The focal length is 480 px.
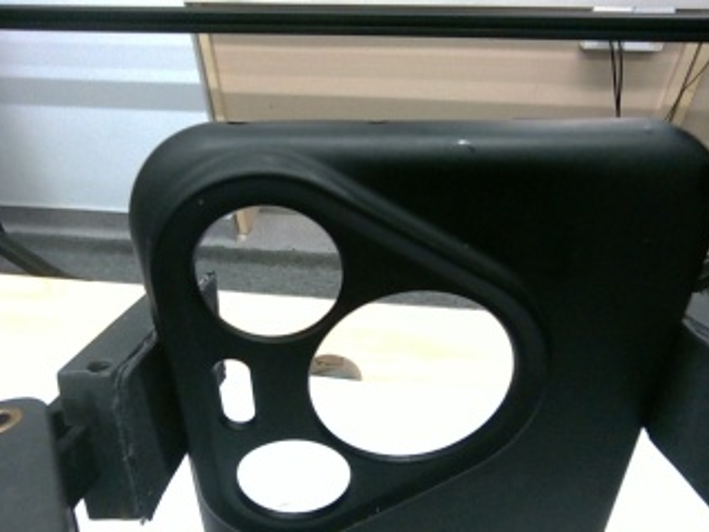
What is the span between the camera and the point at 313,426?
0.075 m

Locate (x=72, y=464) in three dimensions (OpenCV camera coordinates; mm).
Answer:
(-37, 26, 63)

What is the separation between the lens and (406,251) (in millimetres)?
64

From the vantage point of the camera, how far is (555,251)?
0.213 feet

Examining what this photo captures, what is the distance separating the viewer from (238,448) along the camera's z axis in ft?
0.251

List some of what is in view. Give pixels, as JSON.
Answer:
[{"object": "black phone case", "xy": [433, 289]}]

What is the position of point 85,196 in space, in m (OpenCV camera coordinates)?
(-0.860, -0.224, 1.559)

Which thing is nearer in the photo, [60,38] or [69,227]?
[60,38]

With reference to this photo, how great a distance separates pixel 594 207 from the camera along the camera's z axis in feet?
0.206

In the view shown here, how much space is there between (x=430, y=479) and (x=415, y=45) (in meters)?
1.228

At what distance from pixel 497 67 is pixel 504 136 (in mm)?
1245

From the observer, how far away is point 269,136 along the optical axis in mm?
62

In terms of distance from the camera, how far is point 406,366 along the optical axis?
0.333 meters

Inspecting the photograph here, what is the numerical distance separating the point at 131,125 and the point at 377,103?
69.8 cm

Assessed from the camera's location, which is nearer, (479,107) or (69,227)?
(479,107)

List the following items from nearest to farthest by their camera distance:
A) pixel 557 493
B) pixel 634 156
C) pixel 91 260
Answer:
1. pixel 634 156
2. pixel 557 493
3. pixel 91 260

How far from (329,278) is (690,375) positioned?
1385 mm

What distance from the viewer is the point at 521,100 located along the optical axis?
3.952 ft
